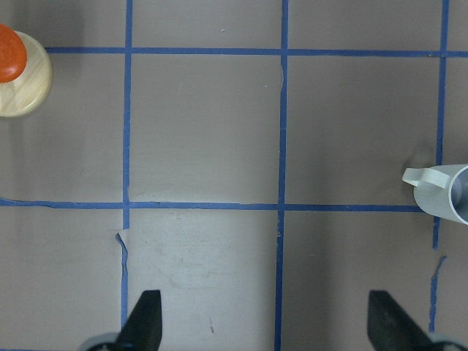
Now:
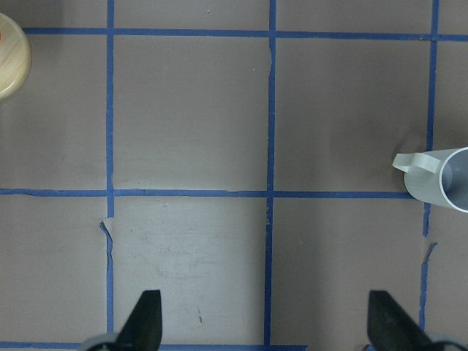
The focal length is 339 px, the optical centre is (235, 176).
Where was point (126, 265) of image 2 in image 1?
[140, 276]
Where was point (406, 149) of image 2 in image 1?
[416, 164]
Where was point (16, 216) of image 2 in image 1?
[35, 227]
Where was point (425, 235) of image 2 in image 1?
[435, 248]
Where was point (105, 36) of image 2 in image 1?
[123, 54]
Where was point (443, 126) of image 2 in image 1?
[452, 141]
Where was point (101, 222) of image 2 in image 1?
[116, 234]
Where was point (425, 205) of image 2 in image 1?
[434, 218]
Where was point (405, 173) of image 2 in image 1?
[415, 187]
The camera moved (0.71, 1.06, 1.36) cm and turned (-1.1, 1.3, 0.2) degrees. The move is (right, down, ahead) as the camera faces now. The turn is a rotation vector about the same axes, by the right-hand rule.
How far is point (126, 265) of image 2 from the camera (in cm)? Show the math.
In image 1: (140, 276)
Lens distortion: small
Without the rotation = (140, 276) rotated by (1.1, -1.3, -0.2) degrees = (133, 270)
Parallax in x = 133 - 126 = 7 px, too small to triangulate
Depth ≈ 51.4 cm
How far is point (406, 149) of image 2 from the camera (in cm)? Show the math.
In image 1: (416, 164)
Lens distortion: small
Without the rotation = (416, 164) rotated by (1.1, -1.3, -0.2) degrees = (406, 157)
Parallax in y = 157 - 149 = 8 px, too small to triangulate
Depth ≈ 51.3 cm
